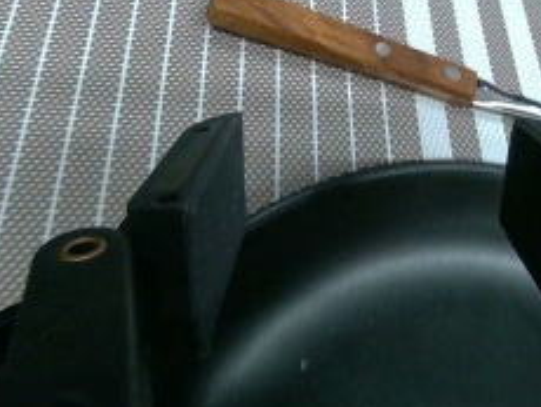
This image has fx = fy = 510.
To fit around the wooden handle at pixel (269, 19), the fingers should spread 1.4 cm.
From one end to the other, the wooden handle at pixel (269, 19) is roughly 9.9 cm.
Looking through the camera, the wooden handle at pixel (269, 19) is about 17.5 cm away.
